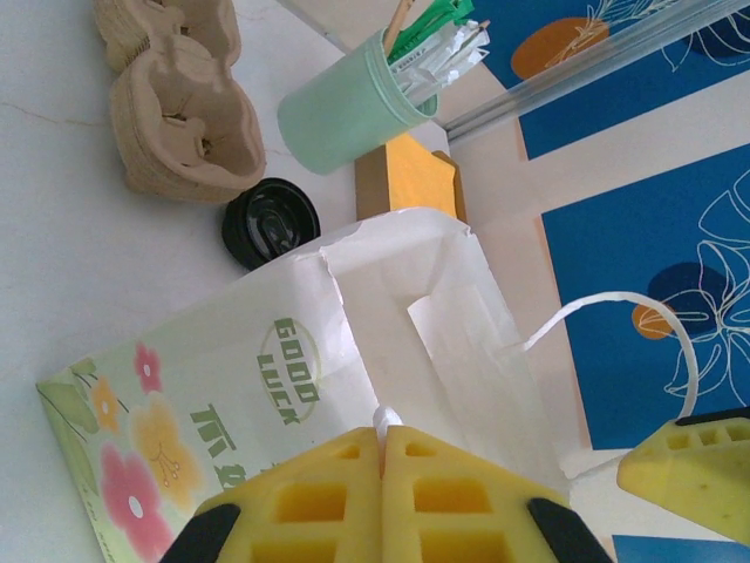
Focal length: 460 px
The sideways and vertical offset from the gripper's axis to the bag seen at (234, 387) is 4.9 cm to the left and 2.7 cm down.
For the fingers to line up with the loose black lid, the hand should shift 10.4 cm to the left.
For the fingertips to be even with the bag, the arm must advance 5.4 cm.
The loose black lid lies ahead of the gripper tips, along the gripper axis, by 35.2 cm.
